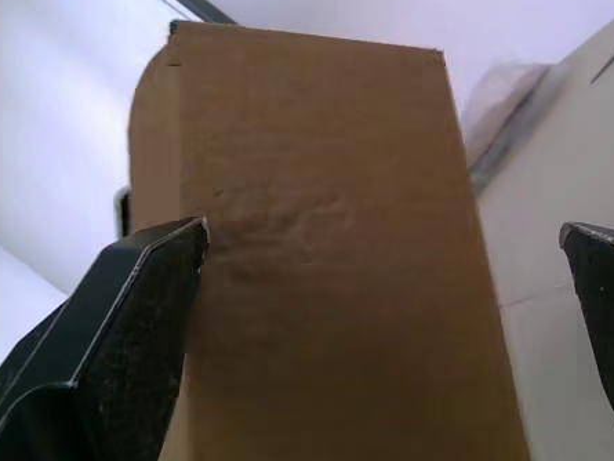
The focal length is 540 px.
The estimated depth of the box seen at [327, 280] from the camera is 10 cm.
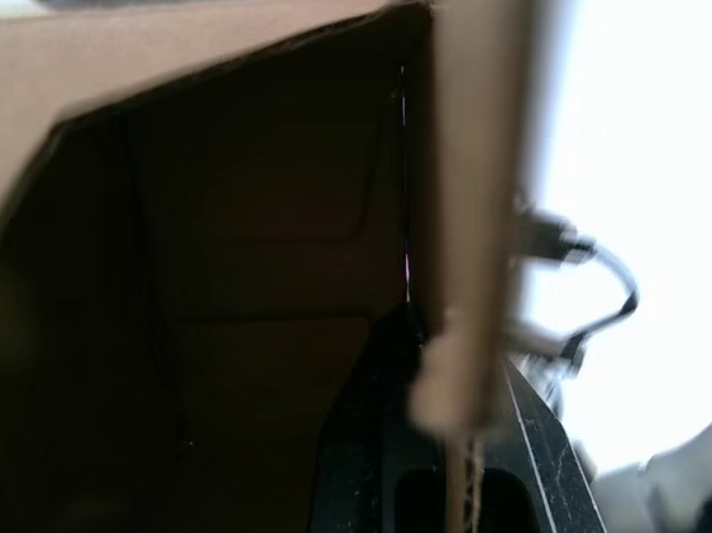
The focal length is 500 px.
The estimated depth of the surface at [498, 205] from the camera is 6 cm.
